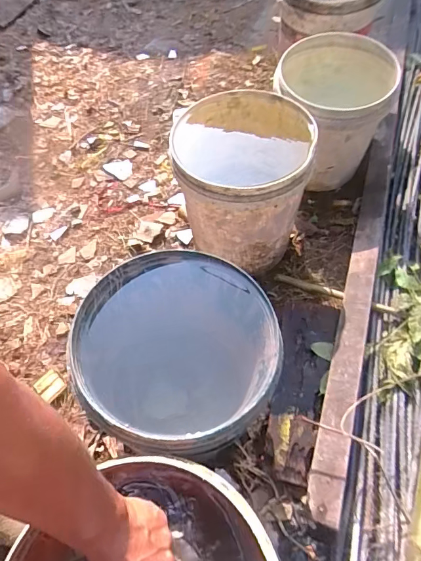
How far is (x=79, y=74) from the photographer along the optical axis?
1.584 meters

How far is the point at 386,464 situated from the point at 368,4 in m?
1.191

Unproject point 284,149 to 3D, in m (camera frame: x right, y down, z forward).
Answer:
(0.171, -0.303, 0.891)

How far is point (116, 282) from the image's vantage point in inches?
24.70

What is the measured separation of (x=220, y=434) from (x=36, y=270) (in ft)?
2.640

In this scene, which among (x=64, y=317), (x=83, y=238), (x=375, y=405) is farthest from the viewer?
(x=83, y=238)

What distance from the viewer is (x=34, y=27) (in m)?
1.780

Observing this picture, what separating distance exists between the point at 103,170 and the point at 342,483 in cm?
109.8

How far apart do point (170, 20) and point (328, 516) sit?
205.9 centimetres

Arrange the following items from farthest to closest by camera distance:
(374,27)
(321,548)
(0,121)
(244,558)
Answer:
(374,27) > (0,121) > (321,548) > (244,558)

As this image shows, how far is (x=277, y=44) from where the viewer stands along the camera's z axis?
58.32 inches

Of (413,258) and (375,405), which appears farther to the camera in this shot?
(413,258)

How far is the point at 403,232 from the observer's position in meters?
1.067

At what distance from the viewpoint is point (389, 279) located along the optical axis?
957 millimetres

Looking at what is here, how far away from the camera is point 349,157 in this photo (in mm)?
1072

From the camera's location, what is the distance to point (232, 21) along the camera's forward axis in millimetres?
1791

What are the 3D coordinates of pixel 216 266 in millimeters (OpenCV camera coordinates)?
(9, -23, 646)

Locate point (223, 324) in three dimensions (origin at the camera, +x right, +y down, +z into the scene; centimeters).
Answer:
(2.4, 8.3, 73.6)

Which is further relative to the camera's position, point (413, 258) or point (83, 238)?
point (83, 238)

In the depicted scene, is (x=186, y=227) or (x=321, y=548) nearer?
(x=321, y=548)

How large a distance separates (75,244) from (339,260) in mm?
752

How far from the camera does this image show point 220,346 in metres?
0.767

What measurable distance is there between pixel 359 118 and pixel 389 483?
2.580 feet
